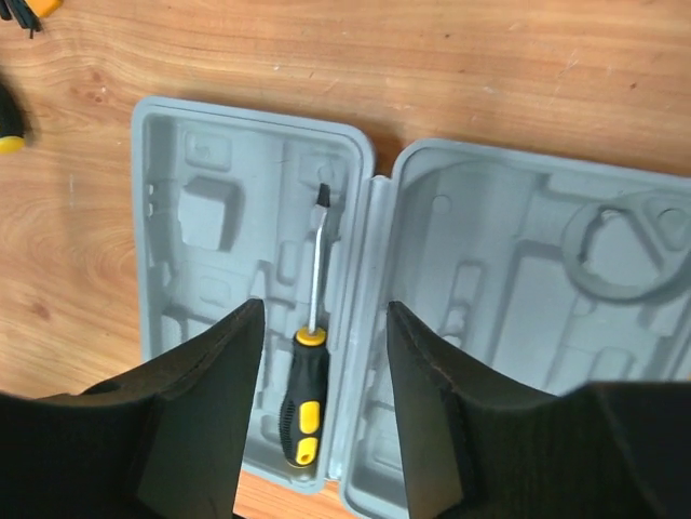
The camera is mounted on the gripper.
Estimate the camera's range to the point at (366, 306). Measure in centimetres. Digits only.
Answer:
18.7
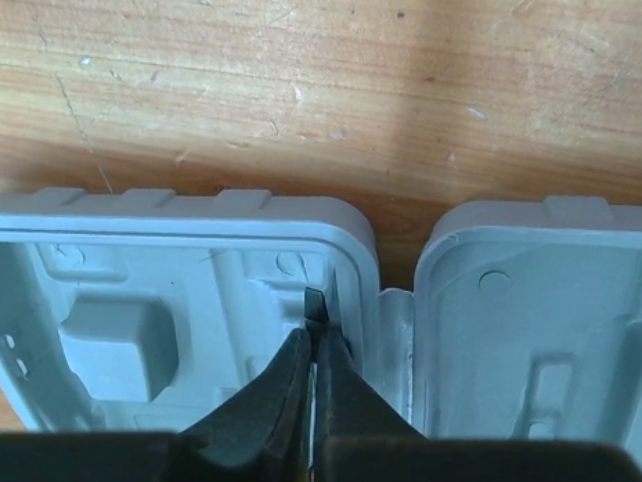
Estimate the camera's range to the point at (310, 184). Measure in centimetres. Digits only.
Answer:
13.9
